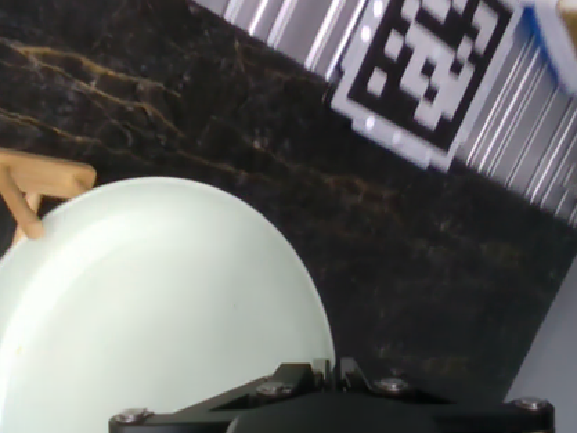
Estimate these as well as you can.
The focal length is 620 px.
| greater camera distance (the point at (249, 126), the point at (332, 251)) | The point at (332, 251). |
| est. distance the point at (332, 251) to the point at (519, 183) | 0.270 meters. |
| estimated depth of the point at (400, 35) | 0.524 meters. |
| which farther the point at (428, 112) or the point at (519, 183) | The point at (519, 183). |
